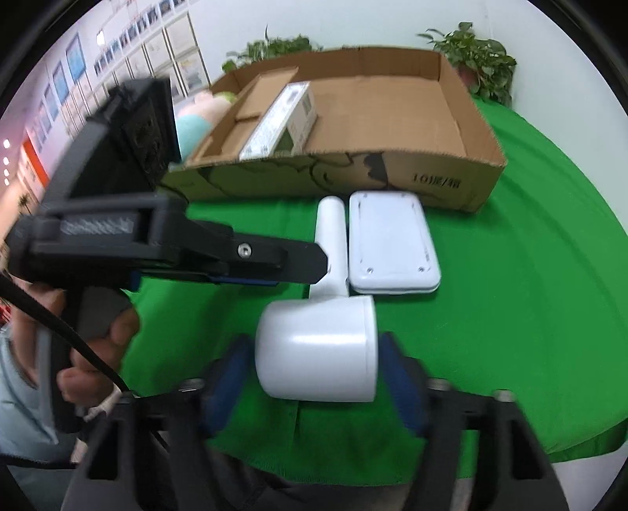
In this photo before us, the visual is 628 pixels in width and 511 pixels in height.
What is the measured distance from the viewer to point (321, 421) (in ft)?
0.420

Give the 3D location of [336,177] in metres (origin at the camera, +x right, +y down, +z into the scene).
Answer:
(0.021, -0.082, 0.203)

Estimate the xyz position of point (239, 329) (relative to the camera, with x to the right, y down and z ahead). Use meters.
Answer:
(-0.055, 0.045, 0.172)

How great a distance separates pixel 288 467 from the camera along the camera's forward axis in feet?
0.365

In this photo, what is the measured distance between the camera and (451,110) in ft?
0.824

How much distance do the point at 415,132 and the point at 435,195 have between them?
5.06 inches

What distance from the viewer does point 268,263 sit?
3.87 inches

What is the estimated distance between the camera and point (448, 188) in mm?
176

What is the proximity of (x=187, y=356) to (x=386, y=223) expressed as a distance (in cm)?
18.8

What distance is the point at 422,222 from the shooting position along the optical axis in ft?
0.568

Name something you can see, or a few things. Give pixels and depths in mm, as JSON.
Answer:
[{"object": "plush toy", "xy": [196, 122], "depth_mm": 260}, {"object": "cardboard insert", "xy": [255, 106], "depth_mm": 291}, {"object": "cardboard box", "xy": [451, 177], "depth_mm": 161}, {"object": "flat white rounded case", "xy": [393, 244], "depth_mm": 164}, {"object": "hair dryer", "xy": [318, 346], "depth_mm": 110}]

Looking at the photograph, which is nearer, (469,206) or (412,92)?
(469,206)

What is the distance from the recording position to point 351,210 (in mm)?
194

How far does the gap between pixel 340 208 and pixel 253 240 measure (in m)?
0.119

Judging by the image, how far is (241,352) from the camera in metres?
0.099

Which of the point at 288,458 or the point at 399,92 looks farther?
the point at 399,92

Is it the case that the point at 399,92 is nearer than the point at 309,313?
No

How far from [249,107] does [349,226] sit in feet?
0.880
